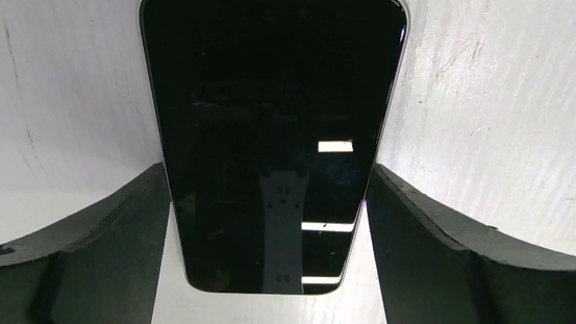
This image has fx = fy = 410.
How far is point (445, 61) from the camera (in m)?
0.122
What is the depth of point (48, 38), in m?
0.118
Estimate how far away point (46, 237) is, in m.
0.083
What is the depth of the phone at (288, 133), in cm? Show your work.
Physical size: about 7.0 cm
Edges: (158, 129), (380, 137)
Size in pixels = sqrt((380 - 158)^2 + (137 - 129)^2) = 222 px
Depth = focal length * physical size / size in pixels = 410 * 7.0 / 222 = 12.9 cm
